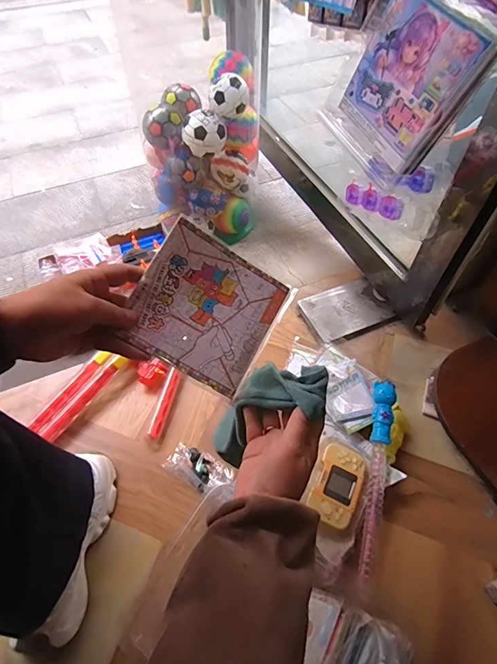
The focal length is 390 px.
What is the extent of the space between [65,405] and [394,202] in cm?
75.5

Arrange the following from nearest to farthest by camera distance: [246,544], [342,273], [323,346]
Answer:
[246,544] → [323,346] → [342,273]

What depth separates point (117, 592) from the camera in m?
0.620

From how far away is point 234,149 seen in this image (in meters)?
0.984

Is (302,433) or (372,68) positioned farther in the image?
(372,68)

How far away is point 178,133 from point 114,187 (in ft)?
1.724

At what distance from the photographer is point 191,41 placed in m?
2.061

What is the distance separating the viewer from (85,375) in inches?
31.12

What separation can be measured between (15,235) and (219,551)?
129.6cm

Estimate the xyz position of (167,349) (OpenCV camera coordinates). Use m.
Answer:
(-0.083, 0.018, 0.396)

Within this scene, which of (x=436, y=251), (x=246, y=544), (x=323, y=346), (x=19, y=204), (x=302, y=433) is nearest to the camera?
(x=246, y=544)

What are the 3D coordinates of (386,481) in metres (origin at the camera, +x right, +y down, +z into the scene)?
(0.229, 0.246, 0.660)

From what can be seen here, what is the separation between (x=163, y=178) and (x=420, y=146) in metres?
0.770

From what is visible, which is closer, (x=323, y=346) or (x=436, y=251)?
(x=436, y=251)

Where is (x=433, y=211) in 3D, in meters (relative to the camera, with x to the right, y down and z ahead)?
(0.325, -0.213, 0.677)

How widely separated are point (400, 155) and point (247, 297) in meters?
0.288

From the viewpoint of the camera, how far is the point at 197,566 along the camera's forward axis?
1.045 ft

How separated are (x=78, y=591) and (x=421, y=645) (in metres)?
0.495

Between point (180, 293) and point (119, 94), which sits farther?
point (119, 94)

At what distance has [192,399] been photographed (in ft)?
2.608

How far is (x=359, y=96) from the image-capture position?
53.8 cm

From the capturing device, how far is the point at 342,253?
3.426 feet

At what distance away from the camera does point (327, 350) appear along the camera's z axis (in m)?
0.846
